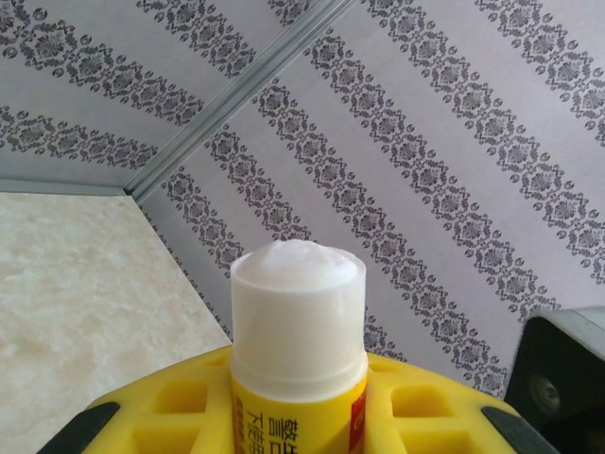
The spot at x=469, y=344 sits 66 centimeters from the camera.
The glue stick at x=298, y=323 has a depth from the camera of 6 centimeters.
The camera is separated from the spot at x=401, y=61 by 66 centimeters.
